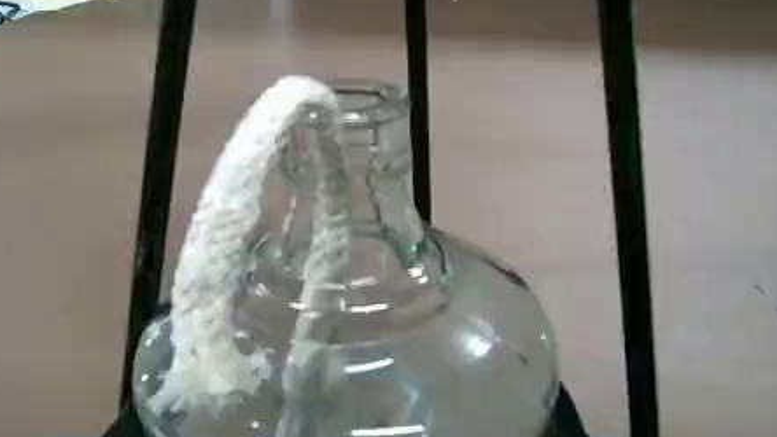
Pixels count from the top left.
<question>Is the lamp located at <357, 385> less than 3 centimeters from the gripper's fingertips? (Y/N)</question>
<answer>N</answer>
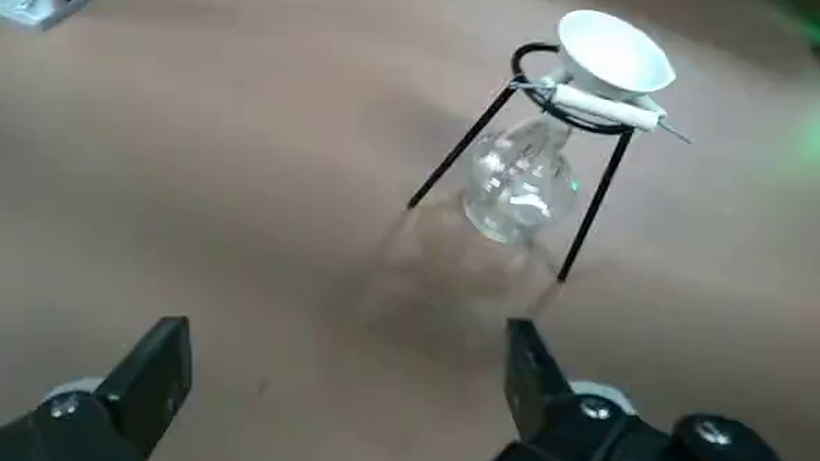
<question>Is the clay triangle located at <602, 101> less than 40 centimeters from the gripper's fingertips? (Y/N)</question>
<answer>Y</answer>
